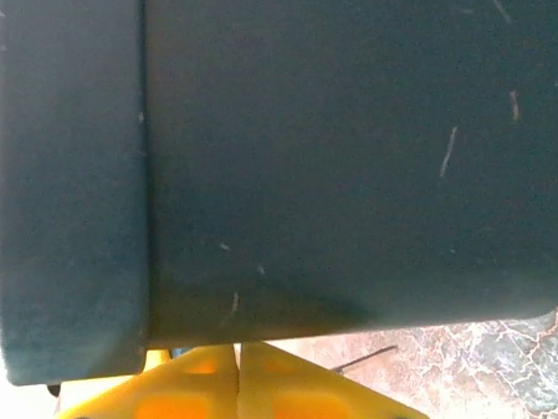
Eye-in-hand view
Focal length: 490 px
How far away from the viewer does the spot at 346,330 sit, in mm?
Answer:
69 millimeters
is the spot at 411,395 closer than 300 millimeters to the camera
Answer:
yes
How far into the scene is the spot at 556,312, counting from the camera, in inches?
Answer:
4.5 inches
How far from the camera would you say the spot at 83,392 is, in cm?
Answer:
12.3 centimeters
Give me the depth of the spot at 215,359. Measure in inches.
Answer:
3.3 inches
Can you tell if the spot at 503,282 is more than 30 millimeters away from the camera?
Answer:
yes
